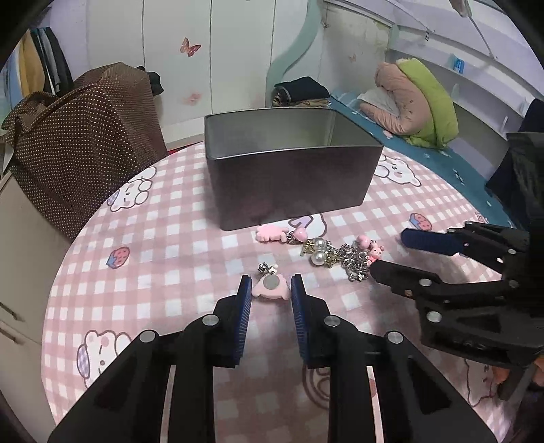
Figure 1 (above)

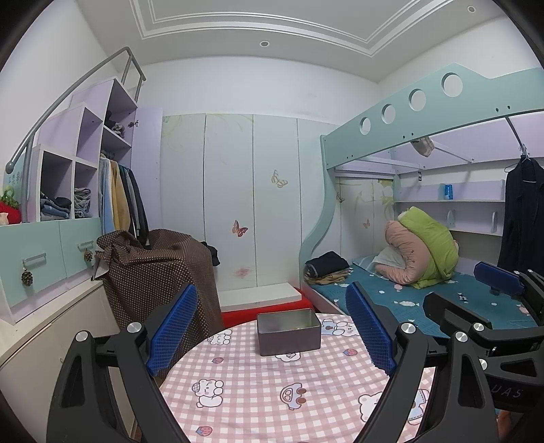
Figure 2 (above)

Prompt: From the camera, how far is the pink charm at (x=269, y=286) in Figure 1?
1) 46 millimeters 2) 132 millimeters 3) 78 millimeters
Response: 2) 132 millimeters

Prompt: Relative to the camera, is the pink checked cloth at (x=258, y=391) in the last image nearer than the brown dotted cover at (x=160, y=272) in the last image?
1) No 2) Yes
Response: 2) Yes

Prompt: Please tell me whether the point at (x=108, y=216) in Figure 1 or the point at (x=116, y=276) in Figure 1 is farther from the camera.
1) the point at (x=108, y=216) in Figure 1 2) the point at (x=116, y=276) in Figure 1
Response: 1) the point at (x=108, y=216) in Figure 1

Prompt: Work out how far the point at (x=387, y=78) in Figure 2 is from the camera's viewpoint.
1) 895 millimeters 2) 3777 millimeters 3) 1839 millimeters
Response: 3) 1839 millimeters

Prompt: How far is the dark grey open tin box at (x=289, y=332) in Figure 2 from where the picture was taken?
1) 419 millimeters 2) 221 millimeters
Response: 1) 419 millimeters

